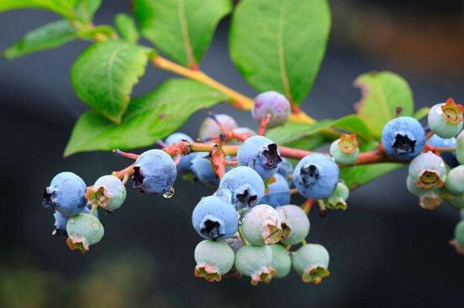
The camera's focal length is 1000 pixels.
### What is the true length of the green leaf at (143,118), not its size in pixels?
63 millimeters

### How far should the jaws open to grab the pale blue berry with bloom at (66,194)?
13 millimeters

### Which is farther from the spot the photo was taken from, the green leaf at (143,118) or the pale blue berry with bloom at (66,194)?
The green leaf

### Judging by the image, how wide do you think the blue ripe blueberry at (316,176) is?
14 millimeters

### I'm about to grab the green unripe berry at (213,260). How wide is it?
11 millimeters

